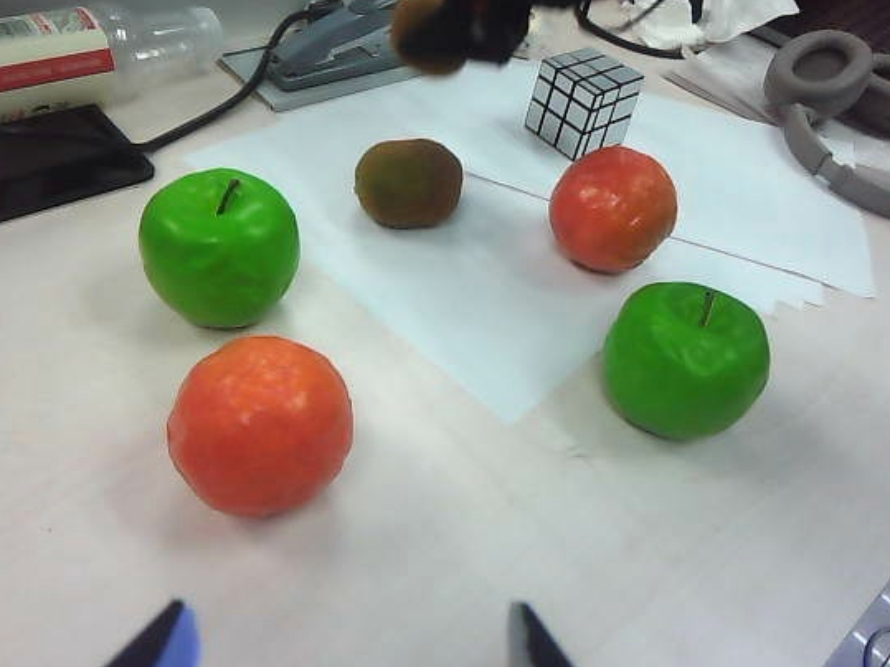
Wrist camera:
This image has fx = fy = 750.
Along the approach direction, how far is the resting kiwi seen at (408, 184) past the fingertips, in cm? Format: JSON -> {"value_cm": 38.0}
